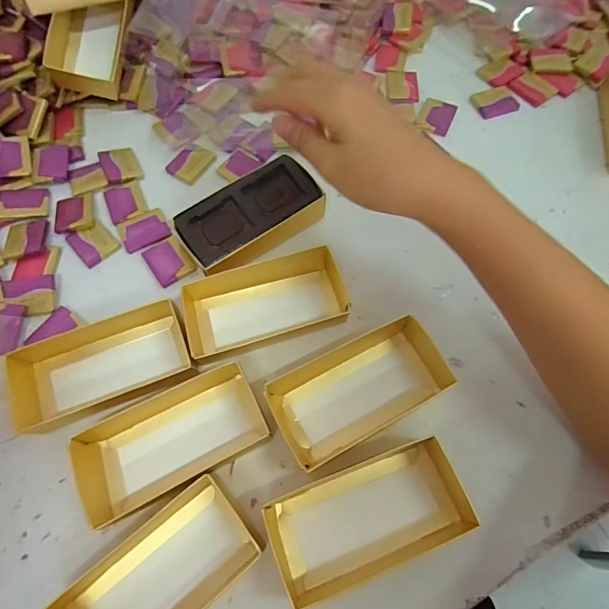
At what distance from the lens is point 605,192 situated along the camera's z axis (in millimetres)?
353

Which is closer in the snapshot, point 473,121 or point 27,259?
point 27,259

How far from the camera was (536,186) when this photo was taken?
36.1 cm

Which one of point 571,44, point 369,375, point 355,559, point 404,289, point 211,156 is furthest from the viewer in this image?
point 571,44

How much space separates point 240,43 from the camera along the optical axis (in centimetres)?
41.3

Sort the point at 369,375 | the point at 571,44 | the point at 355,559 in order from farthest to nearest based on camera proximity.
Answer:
the point at 571,44, the point at 369,375, the point at 355,559

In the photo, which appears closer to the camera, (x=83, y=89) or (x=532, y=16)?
(x=83, y=89)

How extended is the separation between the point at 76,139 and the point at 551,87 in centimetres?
48.4

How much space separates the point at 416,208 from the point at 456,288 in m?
0.12

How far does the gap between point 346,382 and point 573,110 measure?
364 millimetres

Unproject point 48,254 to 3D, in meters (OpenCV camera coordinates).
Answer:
(-0.218, -0.043, 0.336)

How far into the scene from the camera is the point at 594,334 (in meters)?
0.21

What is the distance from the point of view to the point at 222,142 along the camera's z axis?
1.267 feet

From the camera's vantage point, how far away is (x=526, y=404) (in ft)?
0.92

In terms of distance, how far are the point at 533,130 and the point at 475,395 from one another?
0.28m

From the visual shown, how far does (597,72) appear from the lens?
16.05 inches

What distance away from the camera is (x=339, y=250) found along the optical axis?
341mm

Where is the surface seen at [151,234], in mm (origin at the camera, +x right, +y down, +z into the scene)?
(-133, -61, 343)

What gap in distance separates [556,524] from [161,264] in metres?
0.34

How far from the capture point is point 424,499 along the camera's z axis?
25.9 centimetres

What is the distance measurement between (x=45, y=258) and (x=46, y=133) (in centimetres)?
14.0

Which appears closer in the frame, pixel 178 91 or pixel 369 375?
pixel 369 375

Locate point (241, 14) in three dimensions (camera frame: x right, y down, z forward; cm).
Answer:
(-6.9, -31.5, 42.7)
